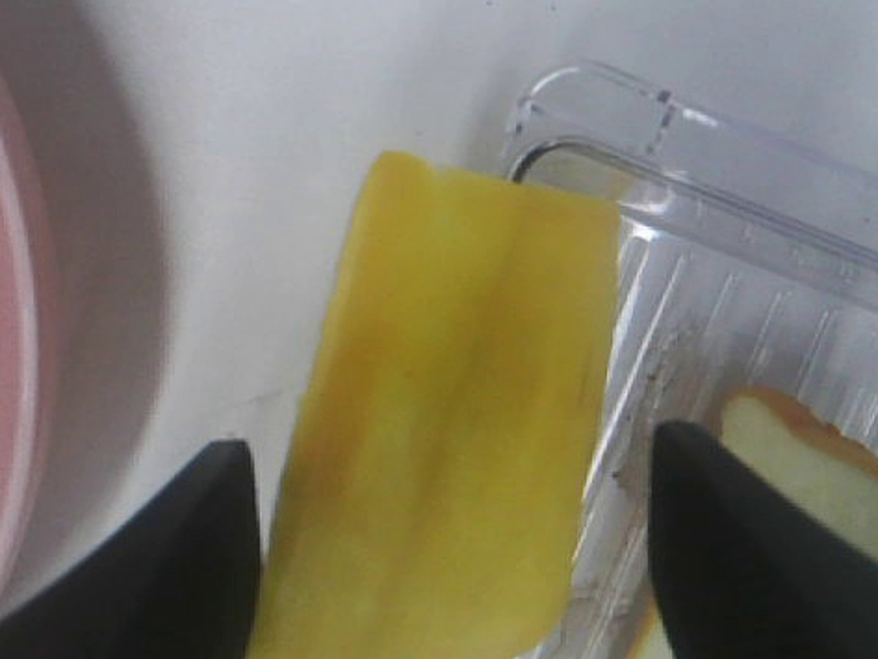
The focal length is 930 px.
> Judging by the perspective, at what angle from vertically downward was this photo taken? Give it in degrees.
13 degrees
